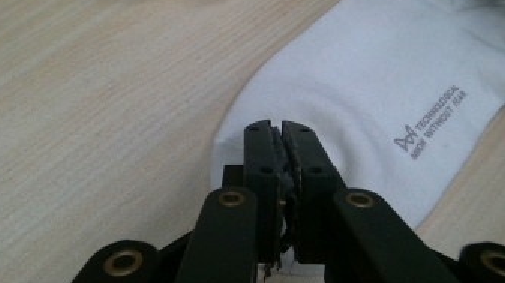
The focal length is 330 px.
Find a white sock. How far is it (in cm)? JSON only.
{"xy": [397, 77], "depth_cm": 13.8}
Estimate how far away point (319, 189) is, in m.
0.073
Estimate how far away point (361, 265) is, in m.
0.054
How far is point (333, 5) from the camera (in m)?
0.149
